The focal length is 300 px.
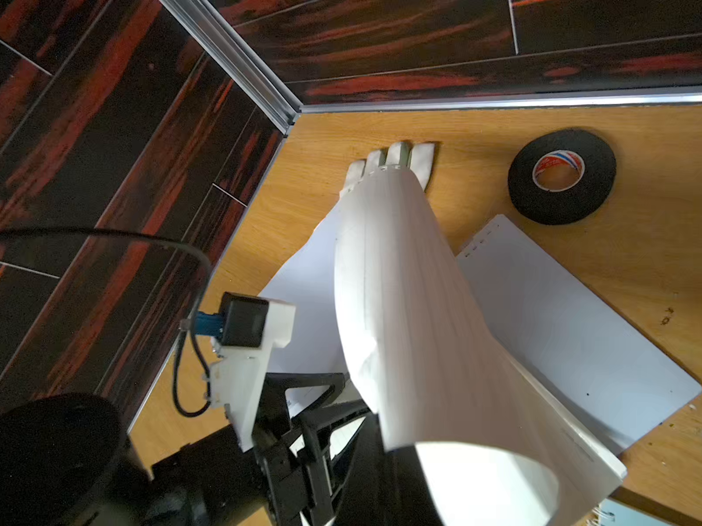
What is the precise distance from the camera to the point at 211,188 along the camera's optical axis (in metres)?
0.566

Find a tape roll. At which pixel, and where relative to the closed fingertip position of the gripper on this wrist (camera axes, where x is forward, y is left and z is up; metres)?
(562, 175), offset (0.174, -0.197, 0.129)

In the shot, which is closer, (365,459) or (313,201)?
(365,459)

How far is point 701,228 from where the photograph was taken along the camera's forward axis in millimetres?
203

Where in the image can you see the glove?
(400, 159)

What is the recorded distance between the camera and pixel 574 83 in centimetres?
30.4

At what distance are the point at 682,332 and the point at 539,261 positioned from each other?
0.335 ft

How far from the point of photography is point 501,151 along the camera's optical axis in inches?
12.50

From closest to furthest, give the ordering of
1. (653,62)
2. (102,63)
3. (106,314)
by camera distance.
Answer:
(653,62) → (102,63) → (106,314)

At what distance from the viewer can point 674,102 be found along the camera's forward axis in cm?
24.2

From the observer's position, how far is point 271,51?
505 millimetres

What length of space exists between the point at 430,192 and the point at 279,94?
15.25 inches

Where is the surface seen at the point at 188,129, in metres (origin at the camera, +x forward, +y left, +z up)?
(0.515, 0.270, 0.209)

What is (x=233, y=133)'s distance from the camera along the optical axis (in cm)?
56.7

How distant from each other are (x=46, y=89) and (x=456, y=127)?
1.704 ft

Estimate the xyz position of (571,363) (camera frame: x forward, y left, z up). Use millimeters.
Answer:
(218, -173, -74)

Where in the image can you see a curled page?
(406, 318)

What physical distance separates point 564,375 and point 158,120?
24.06 inches

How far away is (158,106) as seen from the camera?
0.481 meters

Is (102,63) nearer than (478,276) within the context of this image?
No
